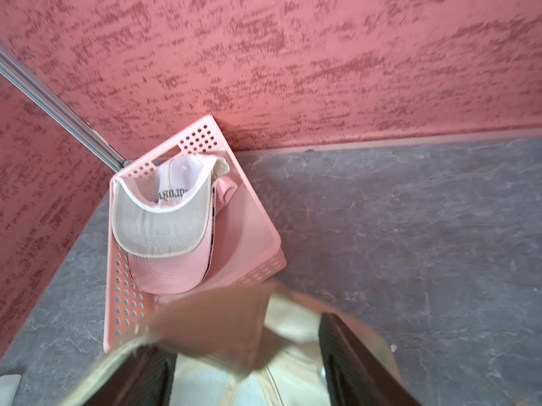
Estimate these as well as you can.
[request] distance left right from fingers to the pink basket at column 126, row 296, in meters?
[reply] It comes to 0.185 meters to the left.
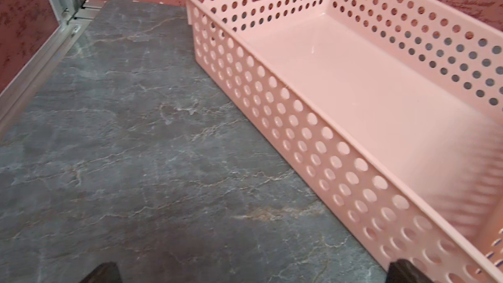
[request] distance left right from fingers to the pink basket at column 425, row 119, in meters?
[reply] It comes to 0.189 meters to the right.
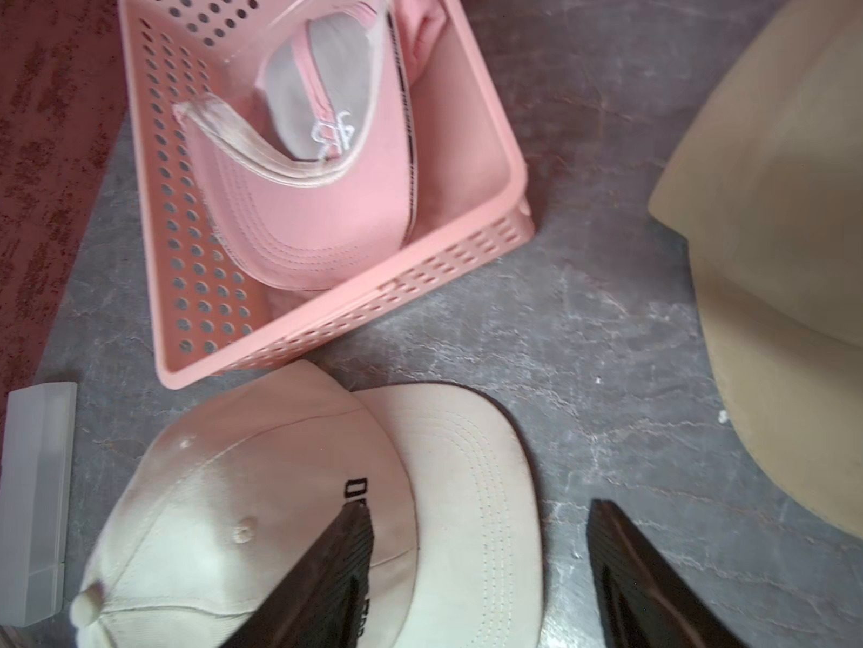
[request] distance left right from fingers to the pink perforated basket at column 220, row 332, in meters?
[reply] It comes to 0.193 meters to the left.
